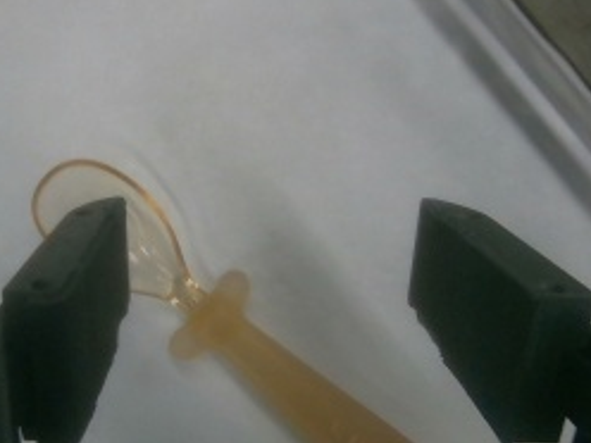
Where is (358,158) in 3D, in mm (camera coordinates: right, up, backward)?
(17, 18, -152)

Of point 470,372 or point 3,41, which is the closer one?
point 470,372

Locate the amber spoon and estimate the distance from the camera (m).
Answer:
(196, 294), 0.142 m

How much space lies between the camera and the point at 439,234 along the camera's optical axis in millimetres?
94

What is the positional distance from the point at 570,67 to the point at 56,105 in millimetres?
149

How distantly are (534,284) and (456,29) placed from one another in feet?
0.357

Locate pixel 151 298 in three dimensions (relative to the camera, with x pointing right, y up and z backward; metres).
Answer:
(-0.040, -0.022, -0.141)

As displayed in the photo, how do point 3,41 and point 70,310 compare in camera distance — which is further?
point 3,41

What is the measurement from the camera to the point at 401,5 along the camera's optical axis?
0.518 feet

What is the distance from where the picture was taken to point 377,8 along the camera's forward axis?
15.7 centimetres

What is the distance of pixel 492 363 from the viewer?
0.081 m

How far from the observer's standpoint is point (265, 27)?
152 mm

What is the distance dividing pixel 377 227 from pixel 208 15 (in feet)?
0.261

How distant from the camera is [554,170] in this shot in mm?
159

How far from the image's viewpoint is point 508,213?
0.512 ft

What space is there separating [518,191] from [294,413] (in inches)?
3.48

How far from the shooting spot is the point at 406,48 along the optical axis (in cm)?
15.7

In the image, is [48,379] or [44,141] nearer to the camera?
[48,379]
